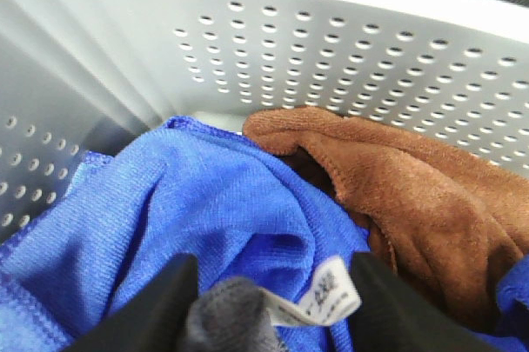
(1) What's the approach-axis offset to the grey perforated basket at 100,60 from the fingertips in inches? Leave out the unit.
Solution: 2.3
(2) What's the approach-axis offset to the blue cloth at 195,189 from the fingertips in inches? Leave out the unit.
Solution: 1.8
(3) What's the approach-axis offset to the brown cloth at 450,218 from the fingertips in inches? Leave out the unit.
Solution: 2.8
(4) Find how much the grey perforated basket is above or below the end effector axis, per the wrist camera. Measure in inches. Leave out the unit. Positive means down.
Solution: -2.1
